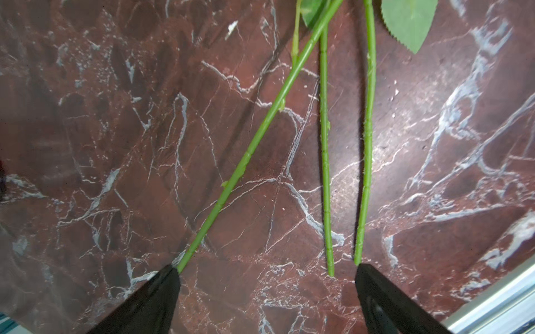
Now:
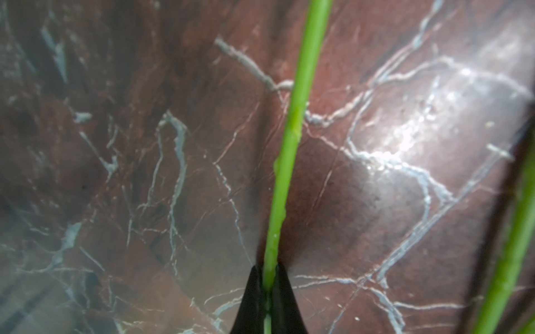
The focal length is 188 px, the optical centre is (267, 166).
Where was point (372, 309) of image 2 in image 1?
[289, 199]
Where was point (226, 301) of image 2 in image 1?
[208, 214]
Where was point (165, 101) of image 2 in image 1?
[179, 88]
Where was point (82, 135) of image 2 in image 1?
[134, 109]
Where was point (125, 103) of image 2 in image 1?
[159, 90]
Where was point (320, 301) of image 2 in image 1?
[261, 199]
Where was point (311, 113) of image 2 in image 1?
[241, 88]
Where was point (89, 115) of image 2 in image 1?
[140, 98]
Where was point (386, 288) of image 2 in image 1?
[292, 180]
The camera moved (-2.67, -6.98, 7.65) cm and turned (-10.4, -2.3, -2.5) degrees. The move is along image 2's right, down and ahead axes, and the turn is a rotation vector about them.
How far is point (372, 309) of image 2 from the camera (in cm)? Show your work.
Match in image 1: (289, 199)
Lens distortion: small, but non-square pixels can throw off triangulation
Estimated depth ≈ 9.4 cm
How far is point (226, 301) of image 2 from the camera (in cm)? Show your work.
Match in image 1: (208, 214)
Lens distortion: small, but non-square pixels can throw off triangulation
Estimated depth ≈ 11.5 cm
